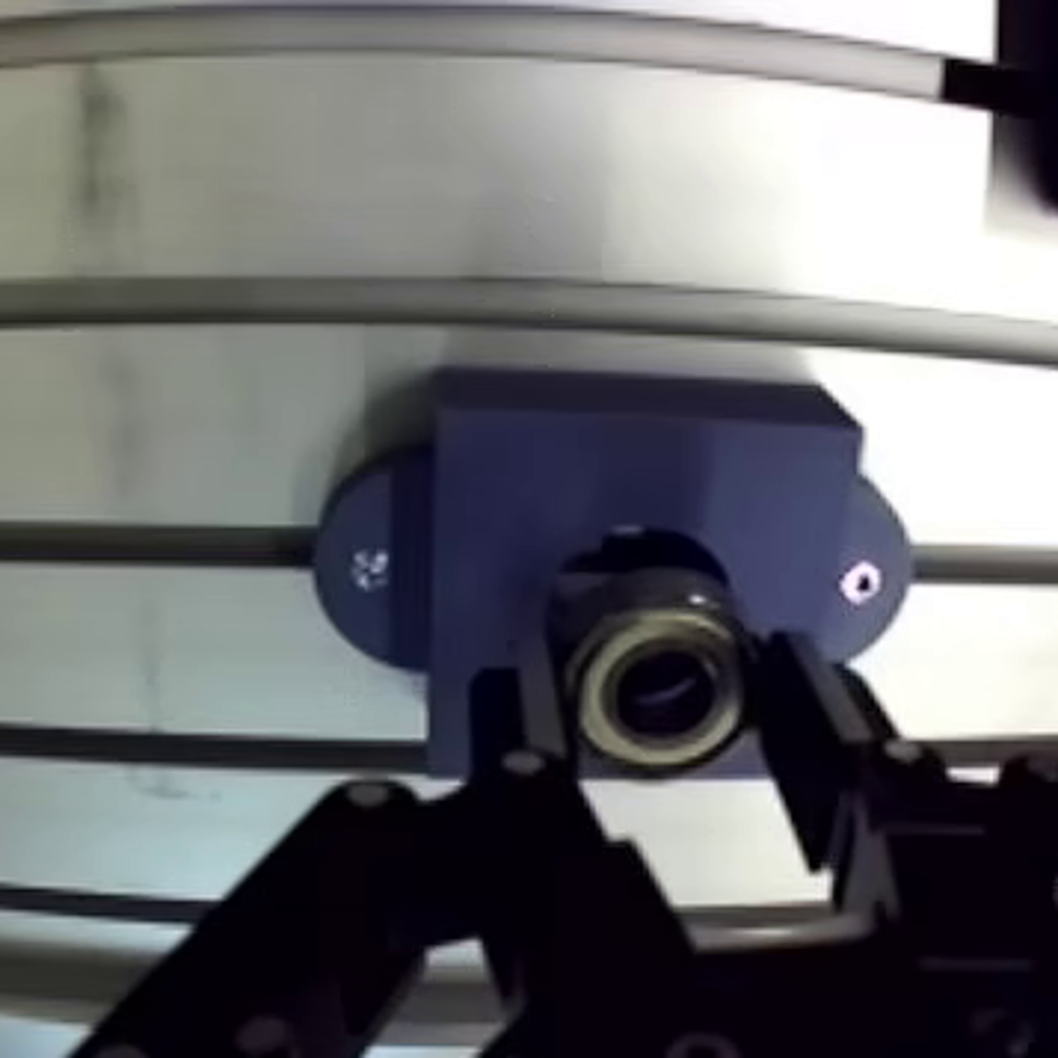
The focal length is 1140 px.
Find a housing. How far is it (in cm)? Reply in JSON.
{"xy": [626, 475], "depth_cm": 19.1}
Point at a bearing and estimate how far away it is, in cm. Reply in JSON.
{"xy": [659, 683], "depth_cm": 17.9}
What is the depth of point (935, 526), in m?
0.22
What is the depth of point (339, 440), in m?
0.21
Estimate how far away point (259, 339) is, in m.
0.20
